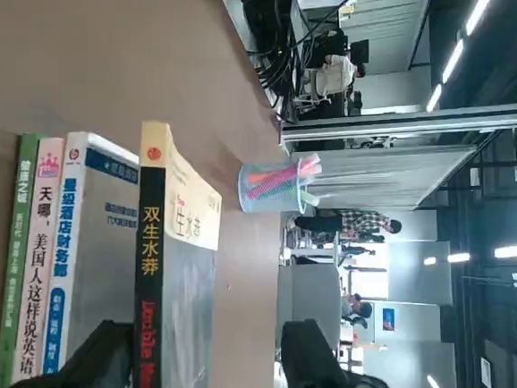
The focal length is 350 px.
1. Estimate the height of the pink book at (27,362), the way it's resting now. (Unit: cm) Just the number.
2.8
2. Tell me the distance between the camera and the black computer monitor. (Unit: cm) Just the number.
552.8
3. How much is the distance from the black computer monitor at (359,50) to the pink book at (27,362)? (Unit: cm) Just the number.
639.8
